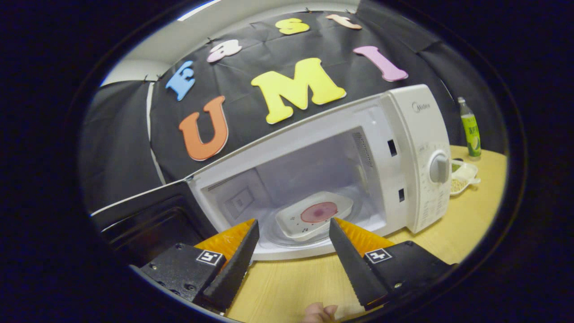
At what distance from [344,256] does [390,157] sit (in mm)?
142

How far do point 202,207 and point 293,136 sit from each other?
18.9cm

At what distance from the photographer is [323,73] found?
0.496 metres

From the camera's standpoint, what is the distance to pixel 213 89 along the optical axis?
0.566 meters

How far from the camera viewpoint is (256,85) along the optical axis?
544 mm

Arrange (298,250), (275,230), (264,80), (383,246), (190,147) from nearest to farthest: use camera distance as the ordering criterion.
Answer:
(383,246) < (298,250) < (275,230) < (264,80) < (190,147)

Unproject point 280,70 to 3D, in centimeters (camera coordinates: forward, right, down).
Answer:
(52.5, -3.2, -49.1)

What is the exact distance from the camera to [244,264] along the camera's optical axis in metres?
0.082

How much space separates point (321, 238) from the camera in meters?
0.234

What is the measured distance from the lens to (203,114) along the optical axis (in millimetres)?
580

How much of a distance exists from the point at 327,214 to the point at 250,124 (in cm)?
48.1

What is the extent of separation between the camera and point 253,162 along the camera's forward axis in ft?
0.582

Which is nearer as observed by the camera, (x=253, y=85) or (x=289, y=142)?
(x=289, y=142)

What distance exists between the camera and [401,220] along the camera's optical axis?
0.168m

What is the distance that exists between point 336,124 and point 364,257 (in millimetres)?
150

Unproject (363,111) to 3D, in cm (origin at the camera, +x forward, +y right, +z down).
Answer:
(14.4, 9.0, -7.3)

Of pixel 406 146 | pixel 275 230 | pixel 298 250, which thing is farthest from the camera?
pixel 275 230

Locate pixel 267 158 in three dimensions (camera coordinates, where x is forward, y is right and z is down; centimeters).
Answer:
(17.4, -2.5, -0.9)

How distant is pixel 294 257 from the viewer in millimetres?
231

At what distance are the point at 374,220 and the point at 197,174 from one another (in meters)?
0.316

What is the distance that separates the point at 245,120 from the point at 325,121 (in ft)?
1.617

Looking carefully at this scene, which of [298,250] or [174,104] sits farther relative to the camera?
[174,104]

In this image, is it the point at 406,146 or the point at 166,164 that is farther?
the point at 166,164
